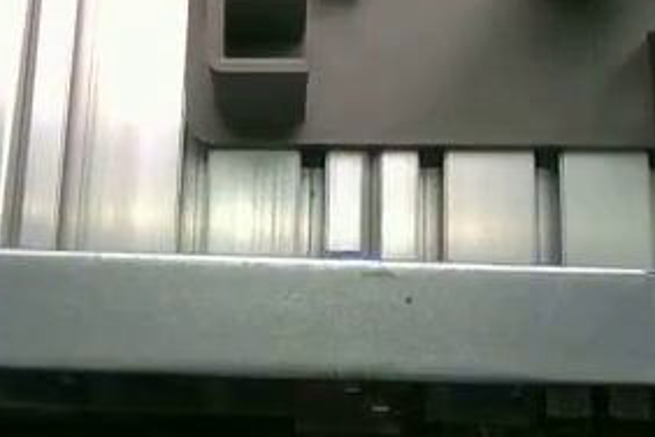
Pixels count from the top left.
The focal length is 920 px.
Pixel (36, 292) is 17 cm above the table.
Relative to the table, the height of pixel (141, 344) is 17 cm.
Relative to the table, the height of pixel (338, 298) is 17 cm.
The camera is 30 cm above the table.
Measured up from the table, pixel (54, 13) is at 0 cm.
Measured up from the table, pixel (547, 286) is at 17 cm.
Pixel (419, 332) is 17 cm above the table.
